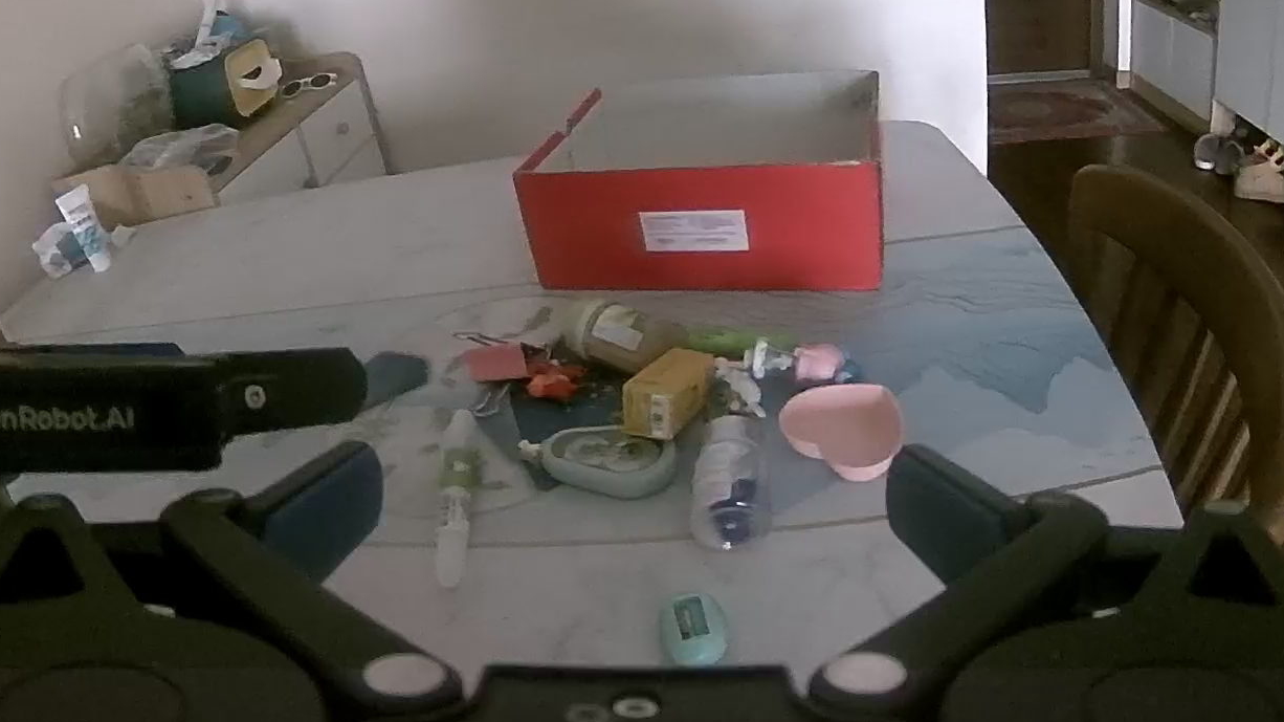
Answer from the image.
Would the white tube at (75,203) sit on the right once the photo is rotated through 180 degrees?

yes

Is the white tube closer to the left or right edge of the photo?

left

